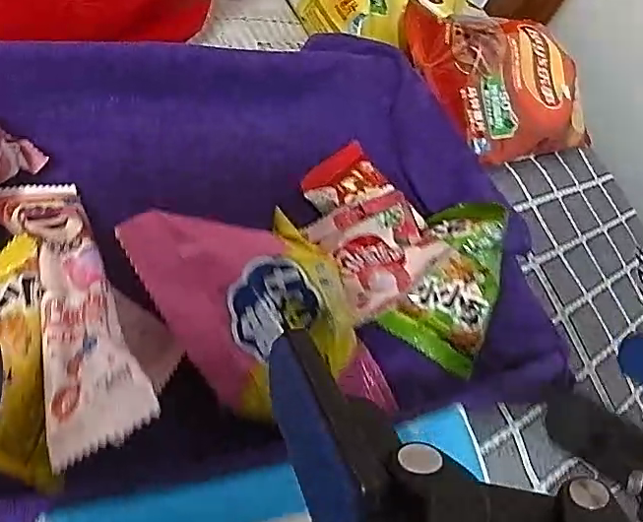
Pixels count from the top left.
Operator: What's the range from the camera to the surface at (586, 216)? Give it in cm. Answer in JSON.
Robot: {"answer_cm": 46.2}
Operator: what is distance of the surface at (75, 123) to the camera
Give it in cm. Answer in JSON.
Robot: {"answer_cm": 26.4}
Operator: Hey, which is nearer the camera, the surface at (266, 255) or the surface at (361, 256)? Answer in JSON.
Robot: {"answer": "surface at (266, 255)"}
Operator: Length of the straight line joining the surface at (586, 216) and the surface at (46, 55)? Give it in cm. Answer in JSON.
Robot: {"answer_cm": 41.1}
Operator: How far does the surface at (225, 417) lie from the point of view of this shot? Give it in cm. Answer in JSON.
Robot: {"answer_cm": 23.2}
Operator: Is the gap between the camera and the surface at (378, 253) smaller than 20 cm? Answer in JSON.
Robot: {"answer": false}
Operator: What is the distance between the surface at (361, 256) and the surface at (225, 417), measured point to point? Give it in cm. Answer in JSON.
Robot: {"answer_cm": 9.3}
